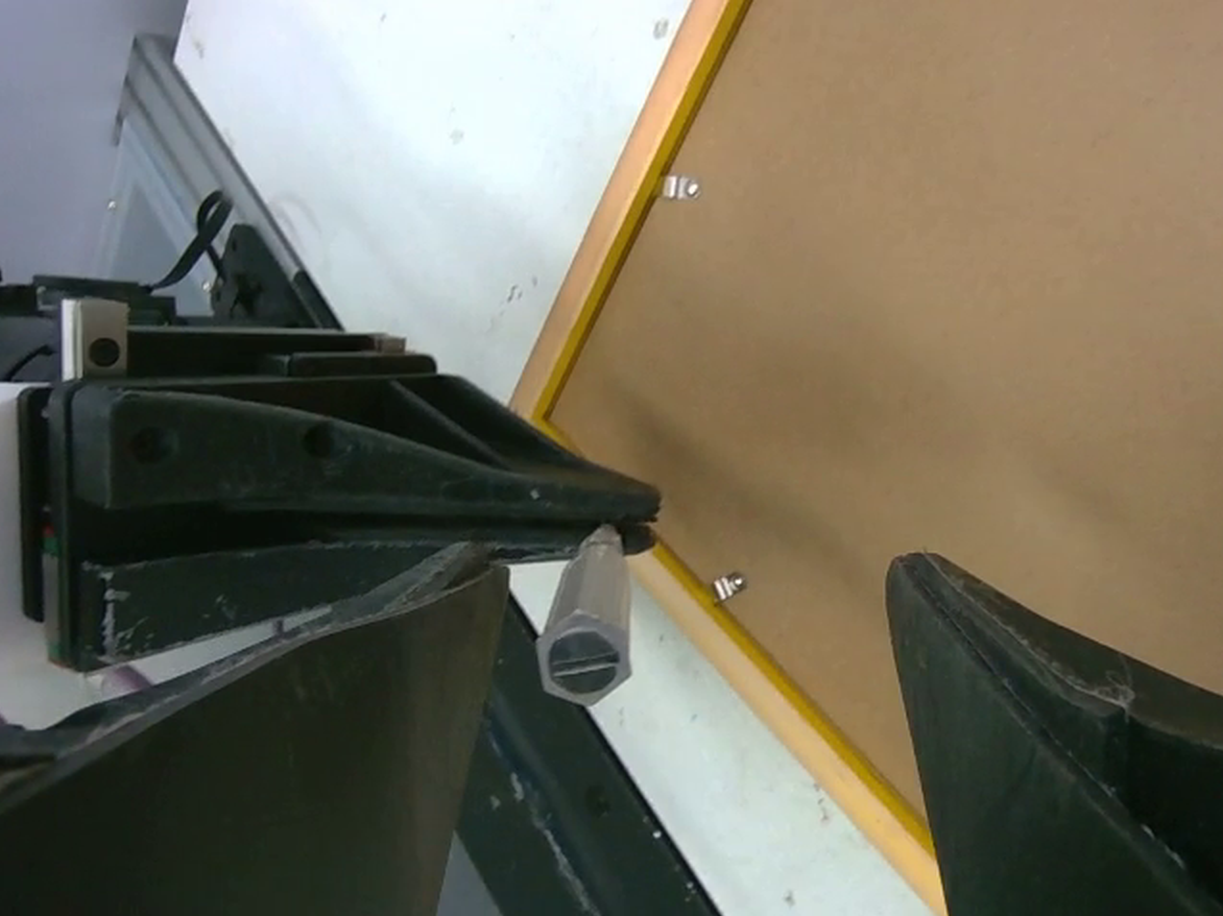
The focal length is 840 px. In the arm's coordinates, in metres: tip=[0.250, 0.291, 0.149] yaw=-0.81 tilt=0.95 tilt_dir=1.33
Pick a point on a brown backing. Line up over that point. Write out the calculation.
Brown backing: at (1068, 315)
Where the gripper would land: (690, 561)
Gap right in the picture ~ 0.029 m
Gap up in the picture ~ 0.048 m
Picture right, in the arm's axes = (cos(yaw), sin(yaw)) = (cos(-0.81), sin(-0.81)) = (0.689, -0.724)
Picture up, in the arm's axes = (-sin(yaw), cos(yaw)) = (0.724, 0.689)
Move = gap right * picture right + gap up * picture up = 0.029 * (0.689, -0.724) + 0.048 * (0.724, 0.689) = (0.055, 0.012) m
New position = tip + move = (0.250, 0.291) + (0.055, 0.012) = (0.305, 0.303) m
Length of the move = sqrt(0.055**2 + 0.012**2) = 0.056 m
Lined up to begin with (within 0.02 m)? 0.056 >= 0.02, so no
